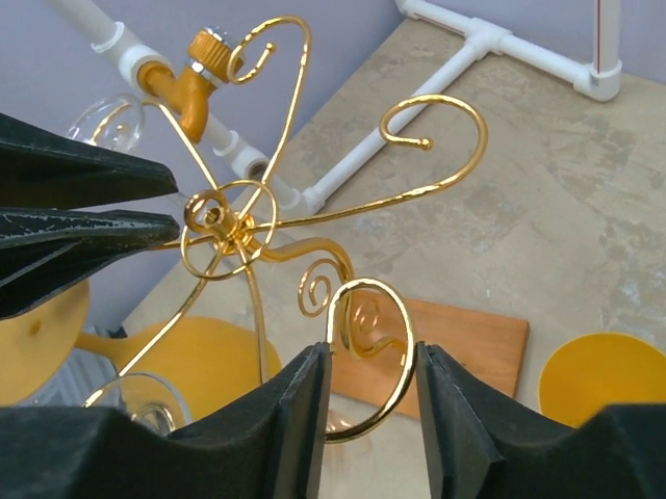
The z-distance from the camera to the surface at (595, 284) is 429 millimeters.
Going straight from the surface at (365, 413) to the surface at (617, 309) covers 278 millimeters.
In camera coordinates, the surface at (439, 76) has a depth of 617 millimeters.
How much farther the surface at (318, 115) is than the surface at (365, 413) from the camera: 253 millimeters.
